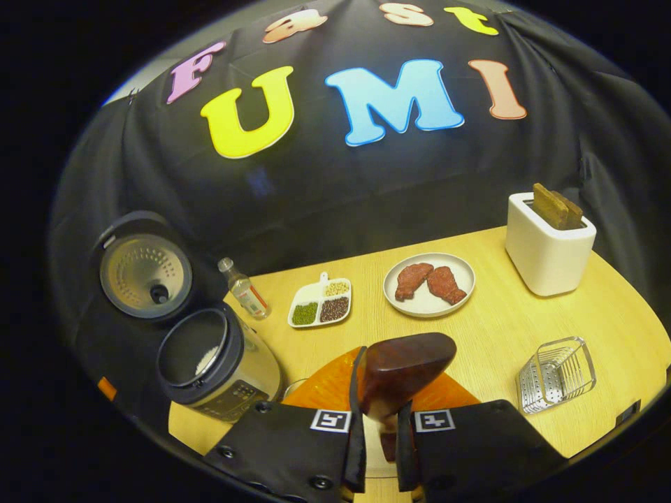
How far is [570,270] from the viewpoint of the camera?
0.219m

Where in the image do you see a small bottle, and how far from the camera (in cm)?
(244, 288), 50.0 cm

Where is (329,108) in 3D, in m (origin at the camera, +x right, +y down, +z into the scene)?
(-0.040, -0.442, 0.495)

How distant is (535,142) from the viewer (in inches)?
17.39

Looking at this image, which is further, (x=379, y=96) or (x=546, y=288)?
(x=379, y=96)

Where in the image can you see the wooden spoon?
(403, 364)

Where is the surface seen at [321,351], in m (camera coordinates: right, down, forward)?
(-0.036, 0.220, 0.396)

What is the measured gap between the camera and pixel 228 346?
26.7 cm

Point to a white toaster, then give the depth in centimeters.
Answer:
(549, 244), 23.0 centimeters

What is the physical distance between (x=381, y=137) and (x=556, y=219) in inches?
18.93

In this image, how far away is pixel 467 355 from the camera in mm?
271

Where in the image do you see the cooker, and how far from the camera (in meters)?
[218,364], 0.237 meters

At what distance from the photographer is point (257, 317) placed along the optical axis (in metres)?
0.545

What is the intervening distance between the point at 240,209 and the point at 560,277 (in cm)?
82.5

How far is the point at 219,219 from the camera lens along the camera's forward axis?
2.170ft

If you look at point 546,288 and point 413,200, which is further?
point 413,200

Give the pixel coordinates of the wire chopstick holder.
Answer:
[556,373]

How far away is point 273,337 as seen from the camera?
0.480 metres

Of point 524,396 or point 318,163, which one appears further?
point 318,163

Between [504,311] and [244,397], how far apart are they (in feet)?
1.529

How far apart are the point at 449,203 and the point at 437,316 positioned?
400mm

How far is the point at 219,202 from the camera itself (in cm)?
63.5
